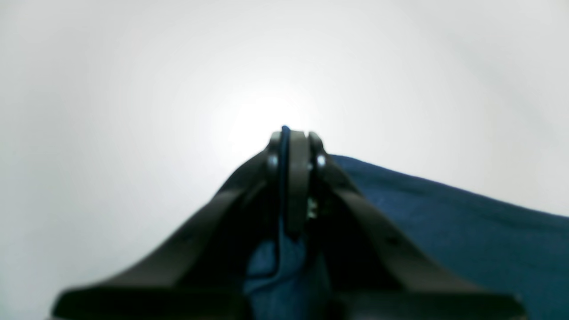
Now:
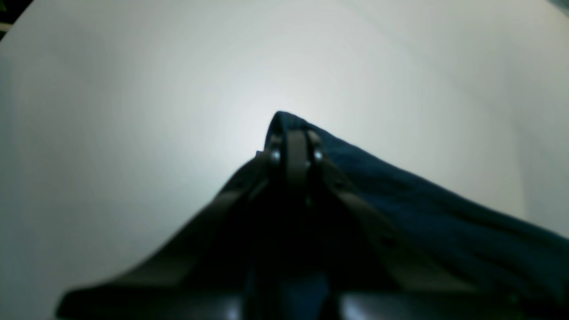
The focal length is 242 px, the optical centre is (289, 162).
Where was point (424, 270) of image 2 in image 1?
on the gripper
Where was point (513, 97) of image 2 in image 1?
out of view
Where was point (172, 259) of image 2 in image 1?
on the gripper
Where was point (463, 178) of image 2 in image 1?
out of view
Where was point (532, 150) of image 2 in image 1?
out of view
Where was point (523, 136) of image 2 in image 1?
out of view
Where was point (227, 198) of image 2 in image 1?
on the gripper
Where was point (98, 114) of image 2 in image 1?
out of view
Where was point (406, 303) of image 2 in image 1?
on the gripper
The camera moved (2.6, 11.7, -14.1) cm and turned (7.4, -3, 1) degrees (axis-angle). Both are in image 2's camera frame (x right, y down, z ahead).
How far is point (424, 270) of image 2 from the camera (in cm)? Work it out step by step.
In image 1: it moves with the camera, so can't triangulate
Estimated depth ≈ 5.4 cm
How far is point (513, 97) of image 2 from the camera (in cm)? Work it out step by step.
In image 1: out of view, so can't triangulate
Estimated depth ≈ 26.9 cm
